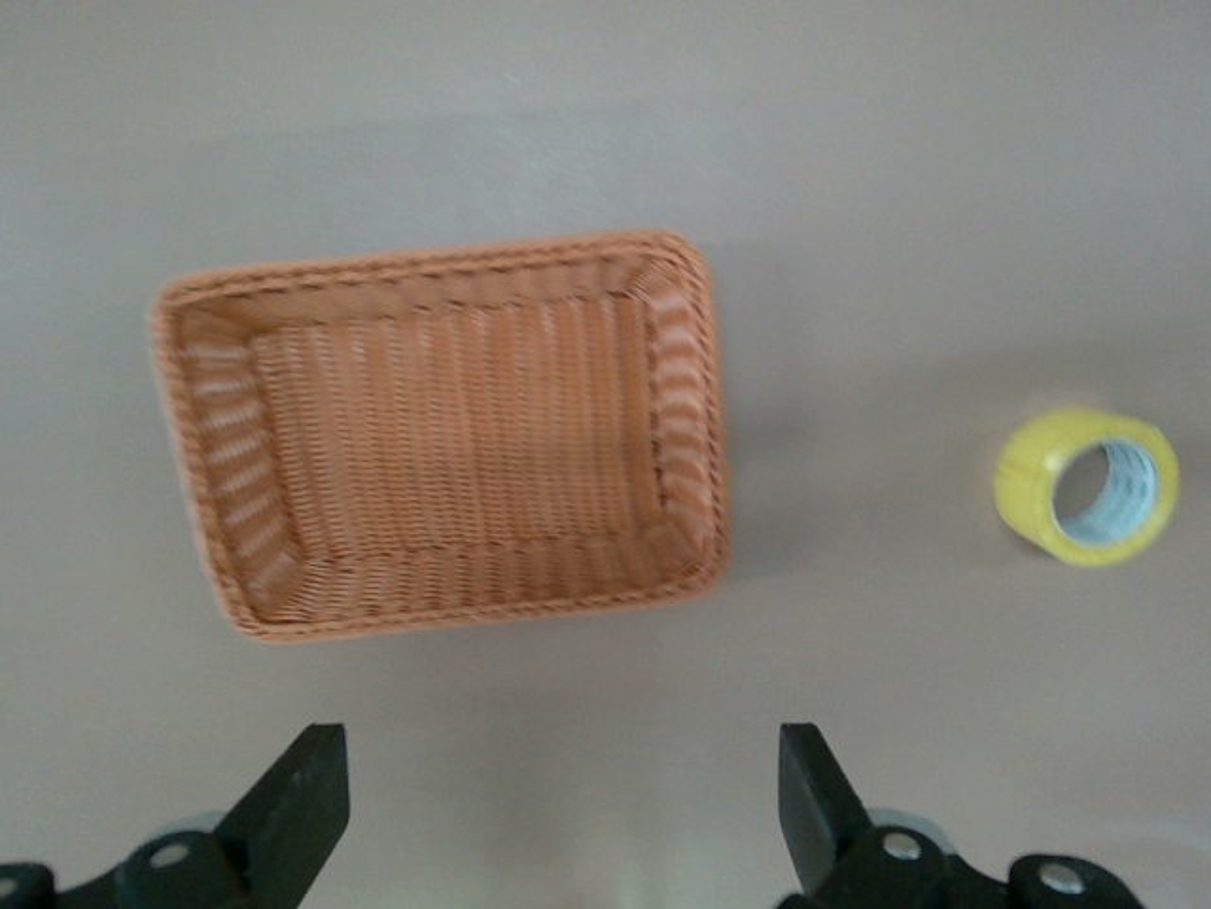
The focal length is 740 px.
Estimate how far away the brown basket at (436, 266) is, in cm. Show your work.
Physical size ≈ 34.0 cm
Opposite edges: (182, 463), (721, 409)
Apparent size = √((721 - 182)² + (463 - 409)²) = 542 px
Distance from the camera = focal length · physical size / apparent size = 740 · 34.0 / 542 = 46.4 cm
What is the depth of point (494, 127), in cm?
48.0
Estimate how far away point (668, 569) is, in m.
0.499
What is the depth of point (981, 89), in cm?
49.0
